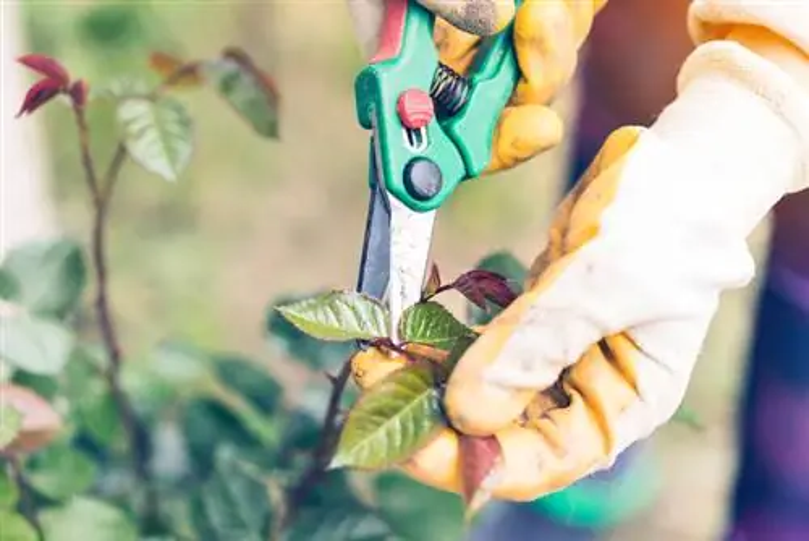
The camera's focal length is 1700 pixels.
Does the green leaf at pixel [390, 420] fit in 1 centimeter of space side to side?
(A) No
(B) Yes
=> A
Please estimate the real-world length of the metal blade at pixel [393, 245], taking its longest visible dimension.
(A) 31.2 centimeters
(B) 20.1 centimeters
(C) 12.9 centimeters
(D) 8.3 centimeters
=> D
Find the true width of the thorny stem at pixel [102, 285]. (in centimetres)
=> 0.5 centimeters
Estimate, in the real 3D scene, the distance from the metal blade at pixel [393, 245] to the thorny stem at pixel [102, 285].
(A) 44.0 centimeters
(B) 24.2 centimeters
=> B
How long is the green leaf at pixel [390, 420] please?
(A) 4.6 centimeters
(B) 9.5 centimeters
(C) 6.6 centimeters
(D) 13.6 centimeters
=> A
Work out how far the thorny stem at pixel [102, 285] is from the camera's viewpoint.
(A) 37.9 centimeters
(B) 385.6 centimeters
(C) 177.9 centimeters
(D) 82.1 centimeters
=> D
